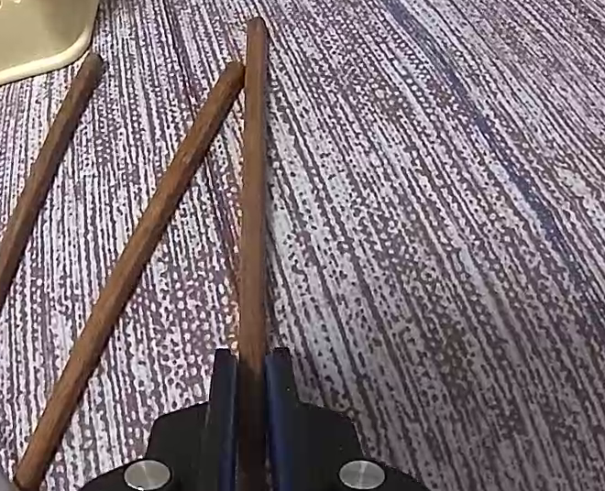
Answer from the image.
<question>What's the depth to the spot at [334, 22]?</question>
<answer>approximately 20.1 cm</answer>
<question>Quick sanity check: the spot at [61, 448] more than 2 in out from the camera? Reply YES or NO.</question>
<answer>YES</answer>
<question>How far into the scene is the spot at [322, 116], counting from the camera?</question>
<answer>approximately 17.5 cm</answer>
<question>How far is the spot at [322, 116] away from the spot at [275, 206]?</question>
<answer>approximately 3.7 cm</answer>
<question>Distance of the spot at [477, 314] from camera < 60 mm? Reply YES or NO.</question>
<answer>NO</answer>
